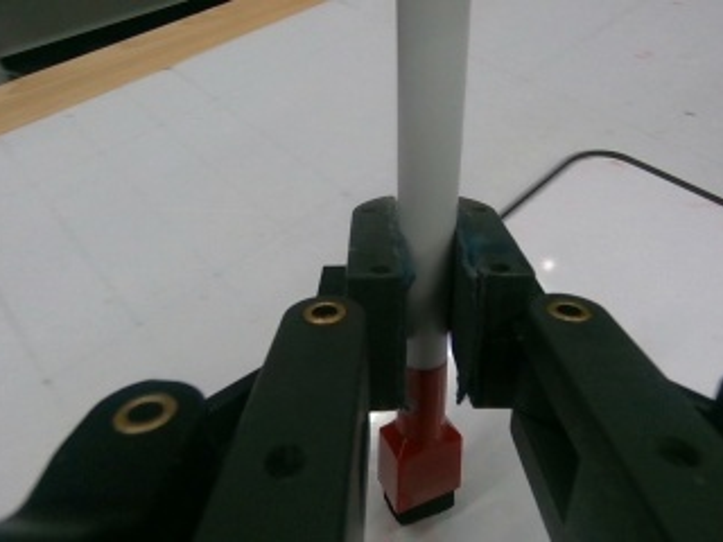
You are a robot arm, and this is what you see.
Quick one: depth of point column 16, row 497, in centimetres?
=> Around 13.5 centimetres
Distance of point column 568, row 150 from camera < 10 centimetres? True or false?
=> False
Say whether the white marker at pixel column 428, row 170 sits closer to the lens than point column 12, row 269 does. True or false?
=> True
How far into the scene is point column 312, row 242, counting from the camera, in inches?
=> Around 7.3 inches
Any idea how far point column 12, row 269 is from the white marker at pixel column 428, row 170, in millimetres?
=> Around 174 millimetres
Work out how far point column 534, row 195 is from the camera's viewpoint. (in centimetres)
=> Around 18.6 centimetres
